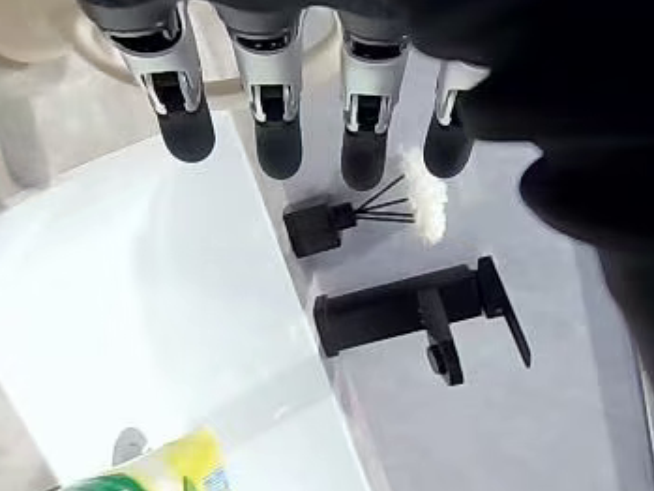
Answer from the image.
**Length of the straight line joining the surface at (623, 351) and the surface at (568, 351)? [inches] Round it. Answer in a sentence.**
The 3D distance between the surface at (623, 351) and the surface at (568, 351) comes to 2 inches.

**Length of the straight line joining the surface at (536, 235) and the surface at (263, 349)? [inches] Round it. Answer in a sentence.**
The 3D distance between the surface at (536, 235) and the surface at (263, 349) comes to 11 inches.

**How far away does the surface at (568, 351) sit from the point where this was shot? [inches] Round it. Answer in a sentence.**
The distance from the camera to the surface at (568, 351) comes out to 23 inches.

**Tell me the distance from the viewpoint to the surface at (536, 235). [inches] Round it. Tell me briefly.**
The depth of the surface at (536, 235) is 22 inches.

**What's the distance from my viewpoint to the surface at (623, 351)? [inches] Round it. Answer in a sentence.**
The camera is separated from the surface at (623, 351) by 23 inches.

